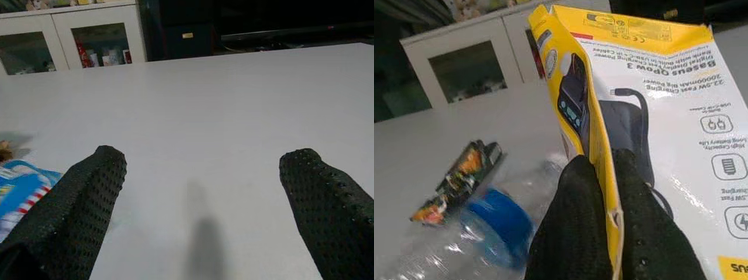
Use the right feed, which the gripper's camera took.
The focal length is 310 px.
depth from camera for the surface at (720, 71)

The depth is 14.9 cm.

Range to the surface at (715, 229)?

Approximately 10.1 cm.

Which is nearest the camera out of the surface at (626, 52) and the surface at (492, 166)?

Closer: the surface at (626, 52)

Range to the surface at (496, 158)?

That's 37.8 cm.

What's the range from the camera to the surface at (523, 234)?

Looks like 18.4 cm.

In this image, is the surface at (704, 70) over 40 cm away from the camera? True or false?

False.

